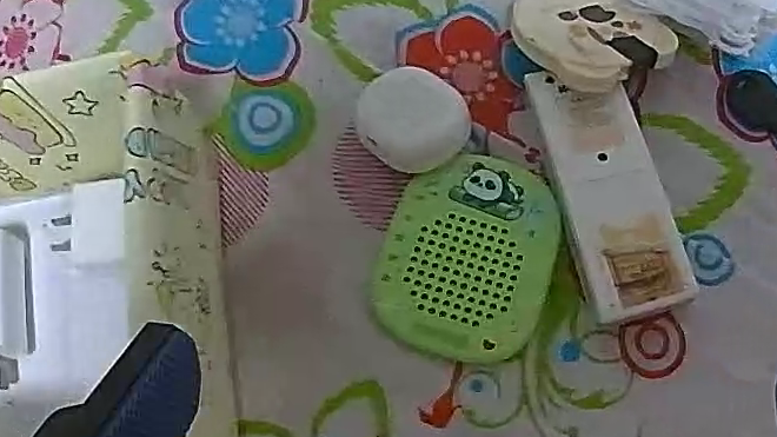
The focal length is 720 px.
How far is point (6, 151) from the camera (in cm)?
26.3
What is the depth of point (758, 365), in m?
0.291
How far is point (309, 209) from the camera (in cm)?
32.0
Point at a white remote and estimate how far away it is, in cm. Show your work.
Location: (623, 238)
Edges: (561, 205), (656, 172)
Span in the image = √((656 - 561)² + (205 - 172)²) = 101 px
Physical span ≈ 4.5 cm
Distance = focal length · physical span / span in the image = 720 · 4.5 / 101 = 32.1 cm
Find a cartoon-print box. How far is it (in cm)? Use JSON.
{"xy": [40, 131], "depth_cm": 25.9}
